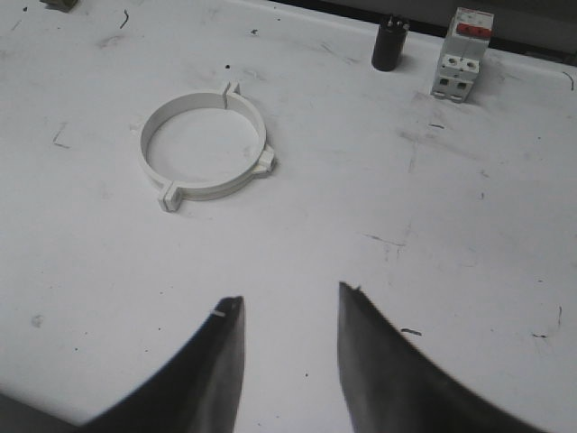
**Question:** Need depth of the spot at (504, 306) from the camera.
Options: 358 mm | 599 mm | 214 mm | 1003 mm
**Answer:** 358 mm

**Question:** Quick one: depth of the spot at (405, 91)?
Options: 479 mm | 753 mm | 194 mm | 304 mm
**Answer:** 479 mm

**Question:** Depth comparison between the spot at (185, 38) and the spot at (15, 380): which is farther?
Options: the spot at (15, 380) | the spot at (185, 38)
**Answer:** the spot at (185, 38)

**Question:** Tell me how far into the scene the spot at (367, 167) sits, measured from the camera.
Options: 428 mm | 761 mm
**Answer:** 428 mm

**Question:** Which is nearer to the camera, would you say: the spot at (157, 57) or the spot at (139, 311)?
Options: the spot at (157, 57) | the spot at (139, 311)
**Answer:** the spot at (139, 311)

